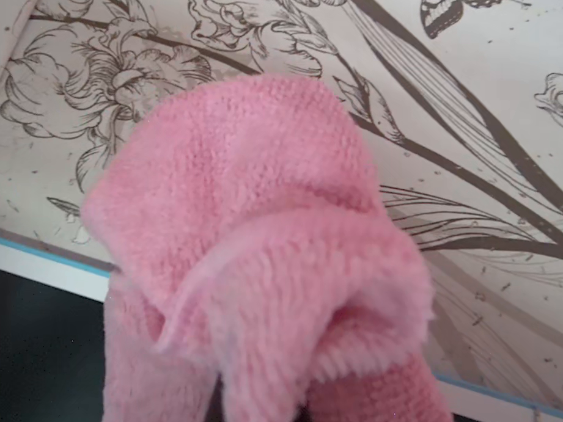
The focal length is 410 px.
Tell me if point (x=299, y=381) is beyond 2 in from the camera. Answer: Yep.
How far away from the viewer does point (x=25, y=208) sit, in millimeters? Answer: Roughly 182 mm from the viewpoint.
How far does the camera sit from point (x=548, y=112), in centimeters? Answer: The depth is 22 cm.
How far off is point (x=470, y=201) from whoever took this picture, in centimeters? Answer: The depth is 20 cm.
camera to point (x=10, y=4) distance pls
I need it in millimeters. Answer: Looks like 207 mm.
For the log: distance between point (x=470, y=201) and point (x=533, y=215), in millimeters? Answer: The distance is about 30 mm.
